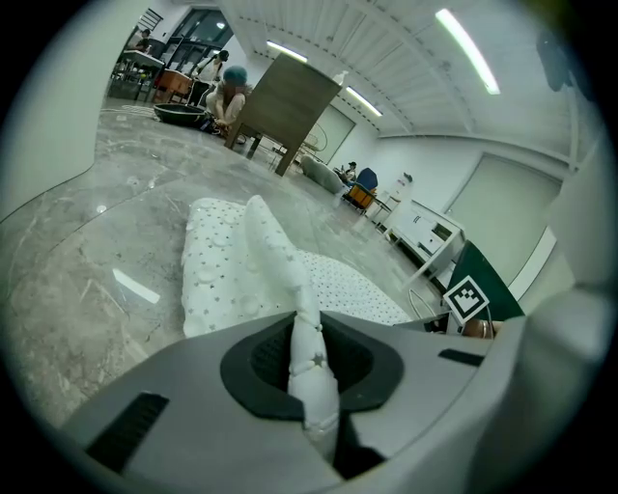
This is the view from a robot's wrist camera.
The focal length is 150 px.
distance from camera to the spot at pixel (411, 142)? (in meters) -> It's roughly 3.123m from the lens.
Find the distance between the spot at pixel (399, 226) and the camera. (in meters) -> 2.143m or so.
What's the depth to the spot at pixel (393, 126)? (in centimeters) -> That's 363.4cm.
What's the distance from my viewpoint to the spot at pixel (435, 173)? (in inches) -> Maybe 90.0in.
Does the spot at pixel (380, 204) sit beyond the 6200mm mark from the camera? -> No
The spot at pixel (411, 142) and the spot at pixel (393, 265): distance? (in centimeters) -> 450.9cm
